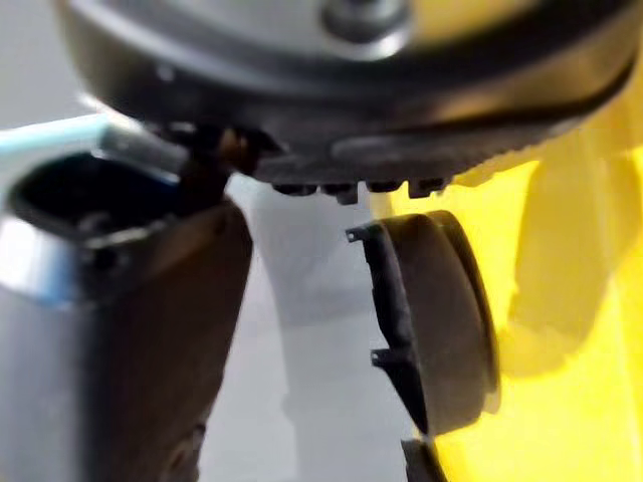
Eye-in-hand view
Query: What's the depth to point 390,238? [inches] Roughly is fine. Digits only.
Result: 5
Query: Please report the distance between the lens and point 583,400. [inches] Roughly is fine. Digits only.
Result: 4
Query: Between point 554,305 and point 145,455, which is further from where the shot was taken?
Result: point 554,305
Query: what's the real distance point 145,455 to point 390,238
[inches] Roughly is fine. Digits only.
Result: 4
Query: how far is point 583,400 from point 423,368 in real life
[inches] Roughly is fine. Digits only.
Result: 2
Query: What is the direct line distance between point 622,146 and point 554,305? [inches] Roughly is fine. Digits only.
Result: 2
